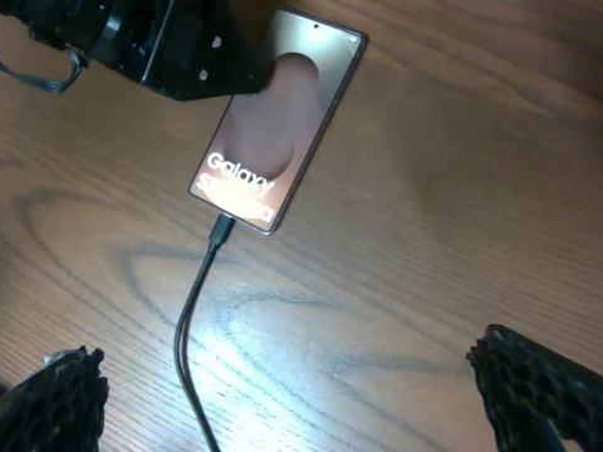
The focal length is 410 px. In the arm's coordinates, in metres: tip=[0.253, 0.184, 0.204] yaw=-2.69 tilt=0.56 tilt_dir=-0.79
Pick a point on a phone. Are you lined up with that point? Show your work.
Phone: pixel (274, 121)
Where the gripper would land: (331, 299)
Error right in the picture ≈ -0.044 m
Error up in the picture ≈ 0.137 m
Picture right, in the arm's axes = (cos(yaw), sin(yaw)) = (cos(-2.69), sin(-2.69)) = (-0.900, -0.436)
Picture up, in the arm's axes = (-sin(yaw), cos(yaw)) = (0.436, -0.900)
Move = error right × picture right + error up × picture up = -0.044 × (-0.900, -0.436) + 0.137 × (0.436, -0.900) = (0.099, -0.104) m
Target = tip + move = (0.253, 0.184) + (0.099, -0.104) = (0.352, 0.080) m
Length of the move = √(0.099² + (-0.104)²) = 0.144 m
Lined up (within 0.02 m)? 0.144 ≥ 0.02, so no
